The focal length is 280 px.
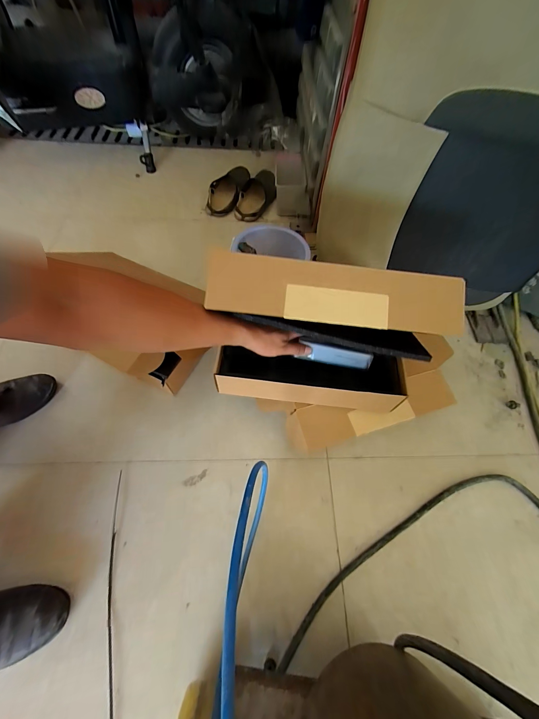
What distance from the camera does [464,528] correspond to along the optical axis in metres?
0.57

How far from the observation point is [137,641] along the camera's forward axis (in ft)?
1.52

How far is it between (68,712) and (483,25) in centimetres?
120.4

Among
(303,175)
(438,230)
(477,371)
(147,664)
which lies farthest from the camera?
(303,175)

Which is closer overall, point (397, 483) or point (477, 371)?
point (397, 483)

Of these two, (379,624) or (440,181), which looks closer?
(379,624)

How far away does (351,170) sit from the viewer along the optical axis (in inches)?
24.13

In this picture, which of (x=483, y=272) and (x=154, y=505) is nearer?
(x=154, y=505)

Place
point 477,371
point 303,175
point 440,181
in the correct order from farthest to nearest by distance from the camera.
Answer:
point 303,175 → point 477,371 → point 440,181

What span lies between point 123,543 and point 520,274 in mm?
1050

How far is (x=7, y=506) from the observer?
0.57 m

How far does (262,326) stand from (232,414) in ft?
0.96

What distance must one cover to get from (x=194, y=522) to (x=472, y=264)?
0.84 metres

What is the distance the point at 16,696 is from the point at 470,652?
0.72 metres

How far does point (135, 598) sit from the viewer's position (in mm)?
494

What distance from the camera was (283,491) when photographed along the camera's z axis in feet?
1.96

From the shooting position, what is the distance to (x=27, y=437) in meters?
0.62

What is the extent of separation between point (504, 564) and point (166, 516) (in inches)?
26.44

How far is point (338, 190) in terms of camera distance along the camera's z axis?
0.66 m

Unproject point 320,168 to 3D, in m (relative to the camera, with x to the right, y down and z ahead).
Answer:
(0.150, -0.564, 0.826)

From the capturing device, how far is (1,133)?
1.23 meters

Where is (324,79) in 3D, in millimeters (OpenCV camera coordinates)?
(153, -779, 778)

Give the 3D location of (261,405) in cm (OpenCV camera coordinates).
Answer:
(-1.7, 9.7, 59.6)
